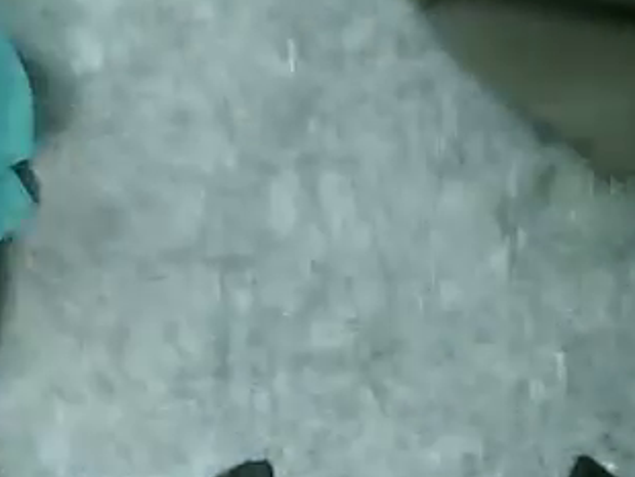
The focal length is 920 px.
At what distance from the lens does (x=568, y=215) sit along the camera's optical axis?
0.781ft

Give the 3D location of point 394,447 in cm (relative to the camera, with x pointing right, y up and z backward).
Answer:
(2.1, -5.6, -24.3)

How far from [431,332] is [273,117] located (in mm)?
69

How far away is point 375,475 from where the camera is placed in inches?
9.57

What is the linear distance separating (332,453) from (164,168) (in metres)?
0.087

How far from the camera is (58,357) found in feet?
0.814

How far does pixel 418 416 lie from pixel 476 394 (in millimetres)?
16

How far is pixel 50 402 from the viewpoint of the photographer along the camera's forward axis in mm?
249

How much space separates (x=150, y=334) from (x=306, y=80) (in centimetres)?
7.8

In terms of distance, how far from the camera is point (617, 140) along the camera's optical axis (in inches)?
9.30

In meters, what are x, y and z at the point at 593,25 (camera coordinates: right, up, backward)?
(0.068, 0.052, -0.236)

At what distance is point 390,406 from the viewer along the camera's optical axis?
24.2 cm

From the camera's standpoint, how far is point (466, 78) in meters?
0.239

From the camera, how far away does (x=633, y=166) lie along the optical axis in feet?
0.774

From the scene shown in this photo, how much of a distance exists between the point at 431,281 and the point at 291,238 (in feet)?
0.125

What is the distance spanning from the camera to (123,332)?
0.247 meters

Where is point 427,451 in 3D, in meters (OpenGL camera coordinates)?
(0.029, -0.057, -0.242)
